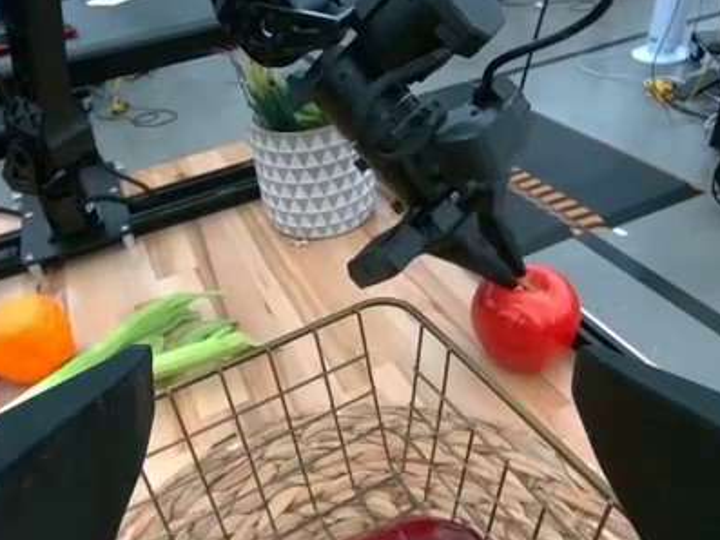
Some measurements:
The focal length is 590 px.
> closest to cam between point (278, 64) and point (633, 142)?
point (278, 64)
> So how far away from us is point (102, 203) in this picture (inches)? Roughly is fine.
27
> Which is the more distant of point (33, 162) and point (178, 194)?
point (178, 194)
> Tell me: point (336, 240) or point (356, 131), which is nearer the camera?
point (356, 131)
